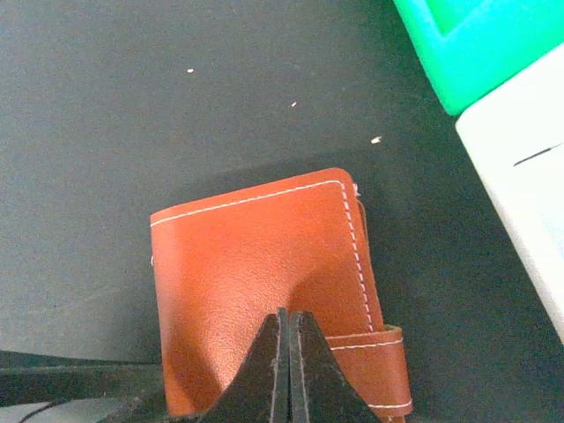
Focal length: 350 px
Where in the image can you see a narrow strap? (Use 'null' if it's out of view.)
(374, 339)

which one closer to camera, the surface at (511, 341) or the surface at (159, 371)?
The surface at (511, 341)

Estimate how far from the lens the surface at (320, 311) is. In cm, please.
9.9 cm

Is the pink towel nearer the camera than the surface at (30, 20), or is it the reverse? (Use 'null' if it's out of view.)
null

